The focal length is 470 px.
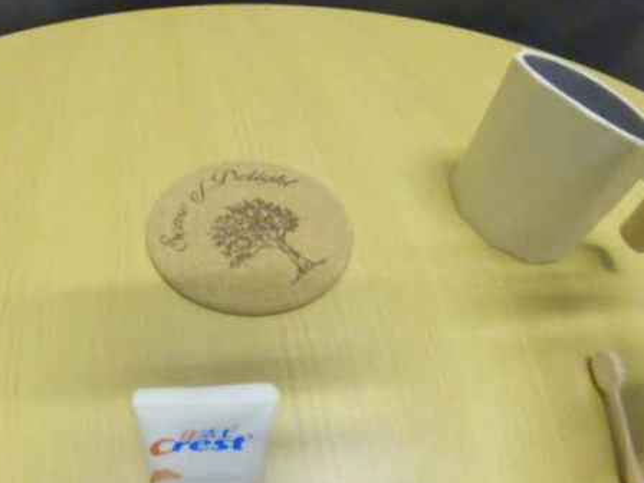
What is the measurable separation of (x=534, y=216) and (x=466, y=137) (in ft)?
0.499

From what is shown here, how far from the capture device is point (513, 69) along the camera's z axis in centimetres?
22.7

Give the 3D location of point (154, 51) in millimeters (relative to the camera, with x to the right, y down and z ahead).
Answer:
(-153, -237, 420)

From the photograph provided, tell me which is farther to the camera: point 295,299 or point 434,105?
point 434,105

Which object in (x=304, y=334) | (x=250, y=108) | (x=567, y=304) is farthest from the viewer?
(x=250, y=108)

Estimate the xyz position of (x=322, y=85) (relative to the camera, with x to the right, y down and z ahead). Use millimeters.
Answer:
(9, -166, 407)

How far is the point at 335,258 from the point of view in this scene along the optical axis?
0.268m

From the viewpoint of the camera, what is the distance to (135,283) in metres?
0.238

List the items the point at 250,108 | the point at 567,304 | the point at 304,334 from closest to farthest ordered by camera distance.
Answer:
the point at 304,334
the point at 567,304
the point at 250,108

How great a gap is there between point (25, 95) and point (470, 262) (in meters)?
0.412

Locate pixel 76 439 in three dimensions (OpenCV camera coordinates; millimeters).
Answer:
(-116, 104, 175)

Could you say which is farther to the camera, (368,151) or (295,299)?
(368,151)

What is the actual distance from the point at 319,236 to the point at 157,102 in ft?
0.660

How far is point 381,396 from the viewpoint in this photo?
222 mm

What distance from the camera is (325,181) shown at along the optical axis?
0.317 m

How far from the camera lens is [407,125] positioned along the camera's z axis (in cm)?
38.5

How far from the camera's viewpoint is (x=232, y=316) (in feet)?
0.774

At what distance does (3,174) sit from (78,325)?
169mm

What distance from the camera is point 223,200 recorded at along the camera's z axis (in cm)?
28.3

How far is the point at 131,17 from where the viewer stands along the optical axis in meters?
0.483

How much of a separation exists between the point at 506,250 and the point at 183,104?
0.277m

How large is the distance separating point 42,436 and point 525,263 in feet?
1.073
